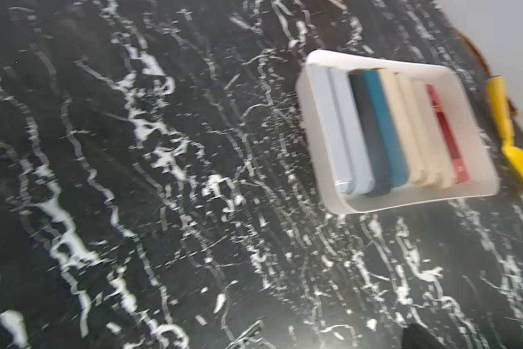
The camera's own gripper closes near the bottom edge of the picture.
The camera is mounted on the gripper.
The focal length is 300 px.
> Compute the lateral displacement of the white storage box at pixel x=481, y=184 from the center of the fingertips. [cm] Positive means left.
-30.3
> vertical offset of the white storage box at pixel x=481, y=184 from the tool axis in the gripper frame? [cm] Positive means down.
10.4
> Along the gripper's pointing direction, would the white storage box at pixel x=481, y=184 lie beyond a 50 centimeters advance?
No.
